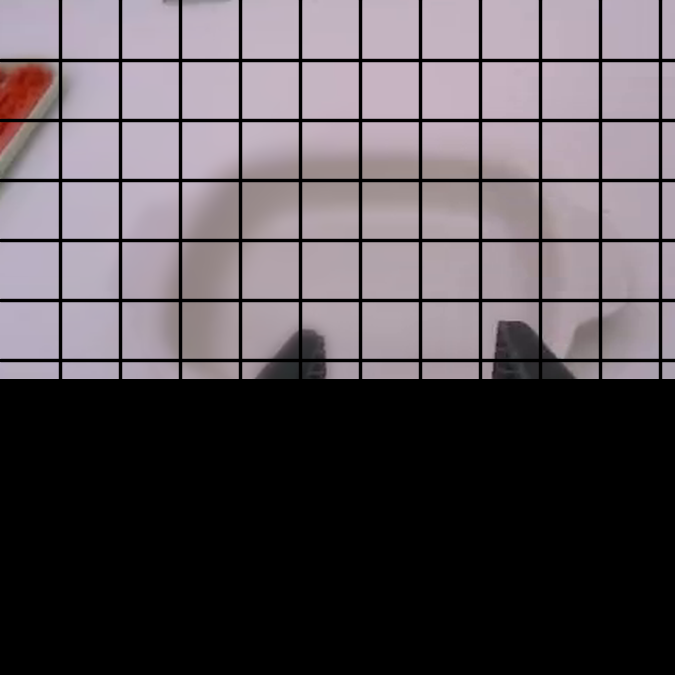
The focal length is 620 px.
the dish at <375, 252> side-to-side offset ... 2.0 cm left
